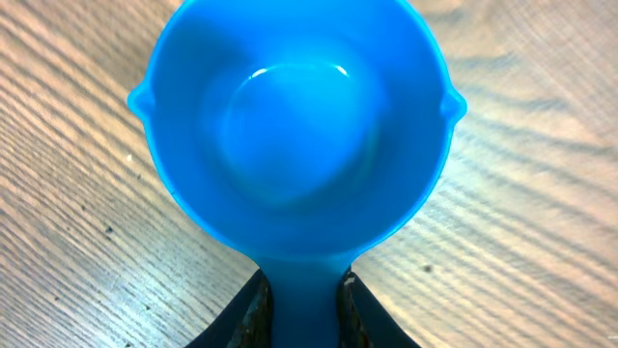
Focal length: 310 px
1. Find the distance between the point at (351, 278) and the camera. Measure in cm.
The camera is 8.5 centimeters from the point at (351, 278).
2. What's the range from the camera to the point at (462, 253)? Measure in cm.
I'd say 14.7 centimeters.
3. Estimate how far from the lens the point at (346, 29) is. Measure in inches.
Depth: 4.3 inches.
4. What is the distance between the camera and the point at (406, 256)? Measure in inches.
About 5.8 inches.
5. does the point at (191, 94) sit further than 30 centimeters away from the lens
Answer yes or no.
no
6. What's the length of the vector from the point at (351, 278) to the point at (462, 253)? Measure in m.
About 0.087 meters apart.
